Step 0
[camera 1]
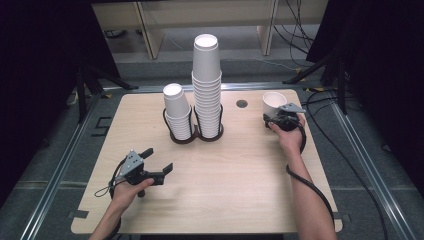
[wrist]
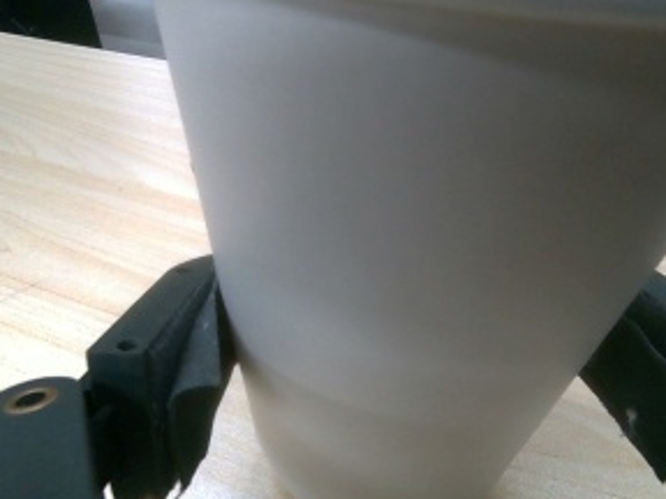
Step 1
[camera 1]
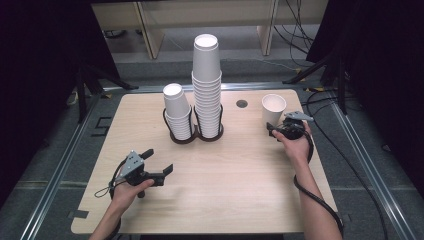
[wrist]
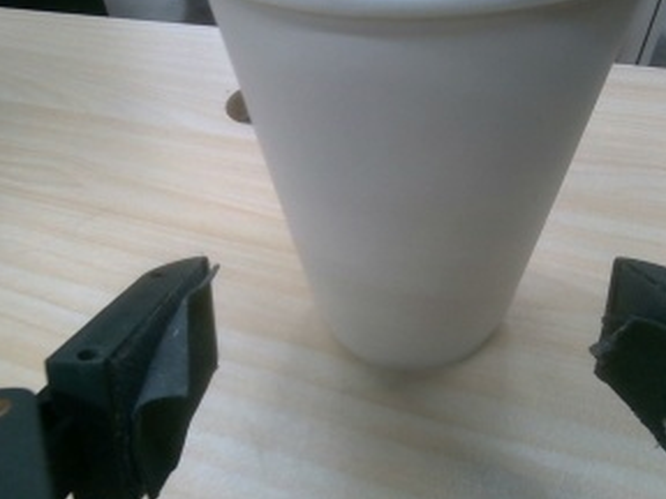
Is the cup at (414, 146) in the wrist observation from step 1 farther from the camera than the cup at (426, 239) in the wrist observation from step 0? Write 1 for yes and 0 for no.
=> 1
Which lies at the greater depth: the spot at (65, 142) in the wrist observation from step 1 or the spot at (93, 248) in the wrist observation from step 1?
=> The spot at (65, 142) in the wrist observation from step 1
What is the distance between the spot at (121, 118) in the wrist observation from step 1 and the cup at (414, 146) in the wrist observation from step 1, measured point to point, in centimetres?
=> Approx. 21.7 centimetres
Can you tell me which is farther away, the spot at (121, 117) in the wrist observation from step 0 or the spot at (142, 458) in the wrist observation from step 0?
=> The spot at (121, 117) in the wrist observation from step 0
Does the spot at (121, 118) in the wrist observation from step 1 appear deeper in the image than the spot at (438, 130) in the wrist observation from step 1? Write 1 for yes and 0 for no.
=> 1
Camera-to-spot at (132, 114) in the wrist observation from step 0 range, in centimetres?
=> Approx. 26.3 centimetres
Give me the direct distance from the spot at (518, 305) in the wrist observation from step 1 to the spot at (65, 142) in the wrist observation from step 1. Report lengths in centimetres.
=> Approx. 21.7 centimetres
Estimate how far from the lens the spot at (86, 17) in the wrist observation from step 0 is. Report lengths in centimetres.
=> Approx. 118.1 centimetres
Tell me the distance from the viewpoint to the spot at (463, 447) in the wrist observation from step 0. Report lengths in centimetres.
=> Approx. 7.3 centimetres
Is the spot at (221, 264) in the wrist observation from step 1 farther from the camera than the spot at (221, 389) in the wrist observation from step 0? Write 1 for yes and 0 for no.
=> 1
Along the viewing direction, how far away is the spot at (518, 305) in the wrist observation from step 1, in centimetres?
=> Approx. 14.7 centimetres
